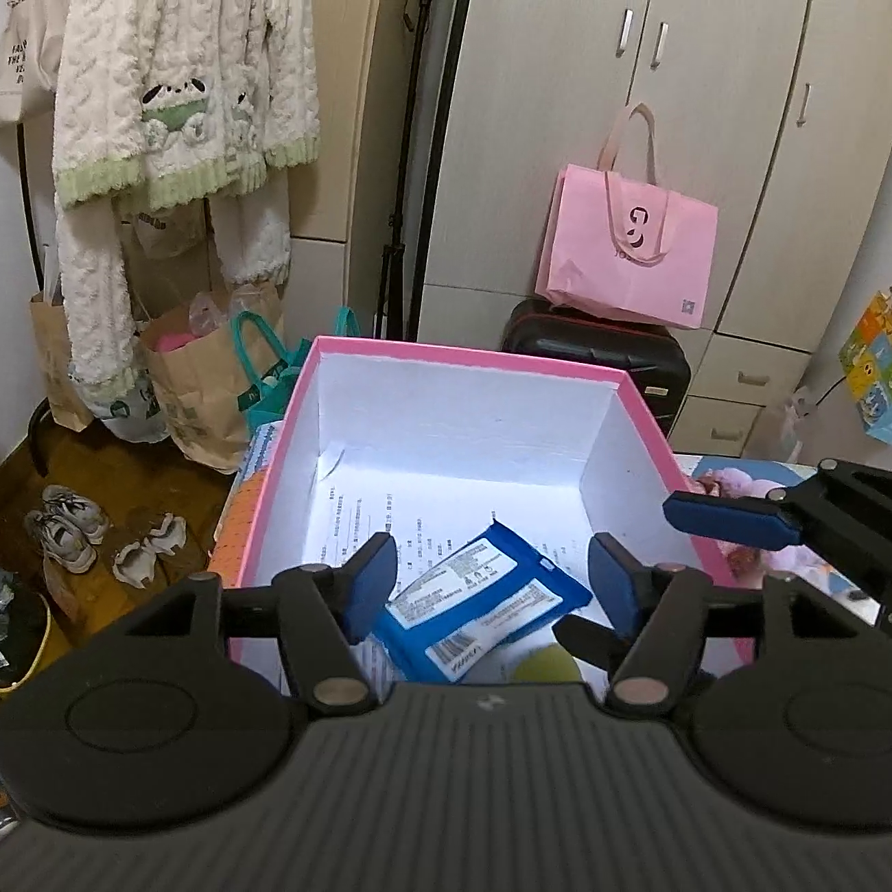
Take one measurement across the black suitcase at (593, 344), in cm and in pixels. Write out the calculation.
Physical size ≈ 36.7 cm
Edges: (517, 305), (686, 391)
Apparent size = √((686 - 517)² + (391 - 305)²) = 190 px
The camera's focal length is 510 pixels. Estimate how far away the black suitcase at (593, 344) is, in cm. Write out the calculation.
Distance from the camera = focal length · physical size / apparent size = 510 · 36.7 / 190 = 98.5 cm
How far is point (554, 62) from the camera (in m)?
0.75
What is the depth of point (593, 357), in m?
0.89
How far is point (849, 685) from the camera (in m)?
0.05
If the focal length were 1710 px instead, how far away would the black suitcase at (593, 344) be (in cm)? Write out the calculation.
Distance from the camera = focal length · physical size / apparent size = 1710 · 36.7 / 190 = 330.3 cm
